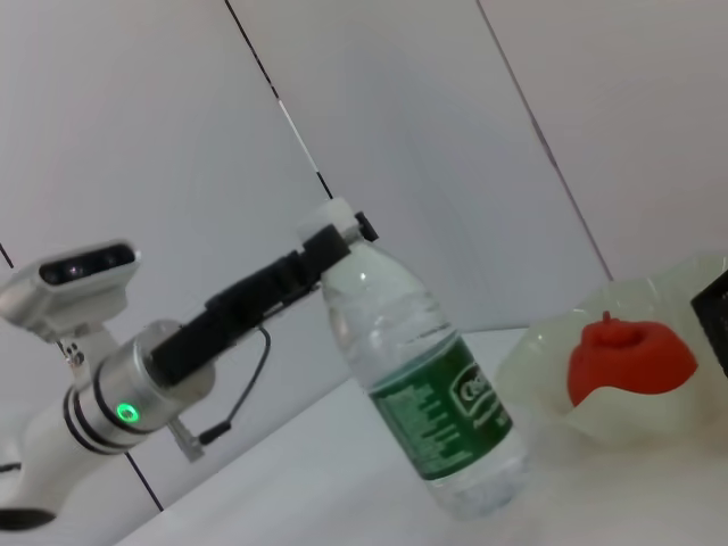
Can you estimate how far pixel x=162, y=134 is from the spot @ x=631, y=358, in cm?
65.7 centimetres.
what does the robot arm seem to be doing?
gripping a plastic bottle
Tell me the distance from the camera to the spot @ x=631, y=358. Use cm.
46.6 centimetres.
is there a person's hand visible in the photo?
no, there's no hand in view.
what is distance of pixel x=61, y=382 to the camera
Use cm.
82.1 centimetres.
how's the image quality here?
a bit soft and blurry, but well lit
